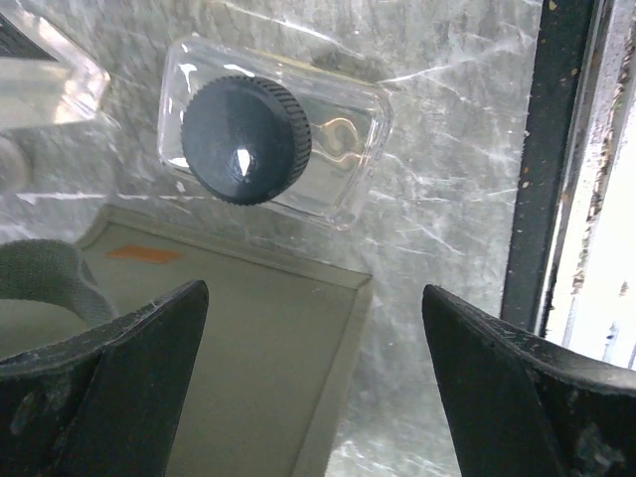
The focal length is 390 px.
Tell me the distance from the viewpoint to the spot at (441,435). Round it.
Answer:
14 inches.
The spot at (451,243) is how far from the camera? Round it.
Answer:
11 inches.
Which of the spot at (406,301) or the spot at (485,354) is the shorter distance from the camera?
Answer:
The spot at (485,354).
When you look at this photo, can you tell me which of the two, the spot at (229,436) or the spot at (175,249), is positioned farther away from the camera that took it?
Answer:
The spot at (175,249).
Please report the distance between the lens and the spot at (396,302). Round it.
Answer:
12 inches.
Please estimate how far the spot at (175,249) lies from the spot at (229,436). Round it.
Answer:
7 inches.
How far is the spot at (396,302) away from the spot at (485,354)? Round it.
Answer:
9 inches.
